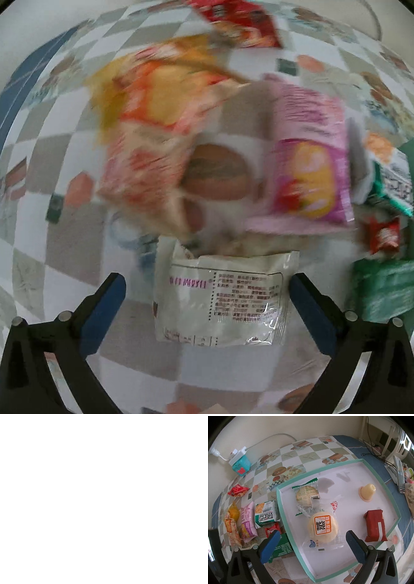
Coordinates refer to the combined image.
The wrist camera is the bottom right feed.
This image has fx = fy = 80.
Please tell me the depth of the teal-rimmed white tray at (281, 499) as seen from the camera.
Approx. 178 millimetres
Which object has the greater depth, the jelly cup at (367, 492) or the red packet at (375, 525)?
The jelly cup
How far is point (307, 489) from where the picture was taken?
Approx. 170 millimetres
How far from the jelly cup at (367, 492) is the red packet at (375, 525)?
Approx. 82 millimetres
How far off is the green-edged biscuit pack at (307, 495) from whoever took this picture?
Approx. 166 millimetres
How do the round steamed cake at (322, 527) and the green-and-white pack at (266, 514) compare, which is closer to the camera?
The round steamed cake
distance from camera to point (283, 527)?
Approx. 170 millimetres
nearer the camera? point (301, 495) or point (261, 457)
Point (301, 495)
